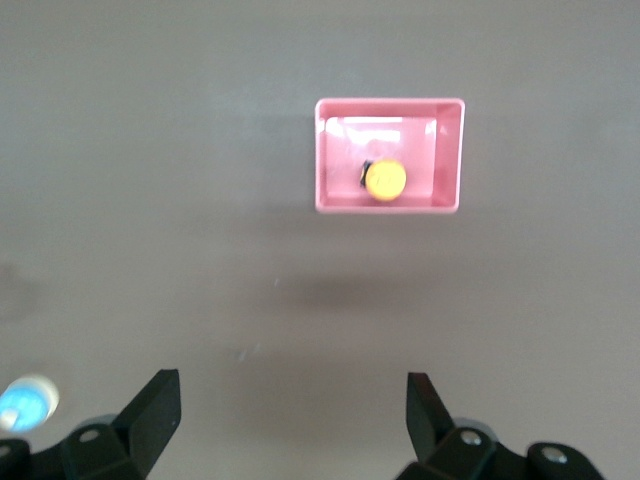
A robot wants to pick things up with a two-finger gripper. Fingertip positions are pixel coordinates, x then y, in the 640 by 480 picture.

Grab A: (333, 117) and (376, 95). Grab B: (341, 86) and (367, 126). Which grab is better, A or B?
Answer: B

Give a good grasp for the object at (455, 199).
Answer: [[385, 119], [386, 93]]

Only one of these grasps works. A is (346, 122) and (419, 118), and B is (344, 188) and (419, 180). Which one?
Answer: B

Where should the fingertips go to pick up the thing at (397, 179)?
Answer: [[353, 181], [408, 168]]

